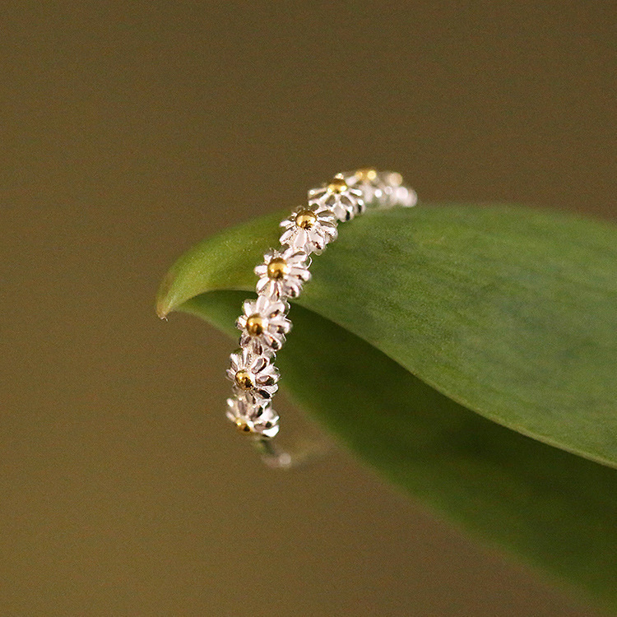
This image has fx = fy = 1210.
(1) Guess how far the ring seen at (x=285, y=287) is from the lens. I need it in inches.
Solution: 2.7 in
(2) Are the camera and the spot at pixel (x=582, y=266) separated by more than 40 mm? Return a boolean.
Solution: true
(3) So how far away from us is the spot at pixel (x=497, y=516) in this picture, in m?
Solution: 0.080 m
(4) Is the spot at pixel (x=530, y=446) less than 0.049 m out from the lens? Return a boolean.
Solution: false
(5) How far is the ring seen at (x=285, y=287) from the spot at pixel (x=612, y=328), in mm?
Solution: 18 mm
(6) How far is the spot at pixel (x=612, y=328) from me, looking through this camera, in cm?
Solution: 6.8 cm
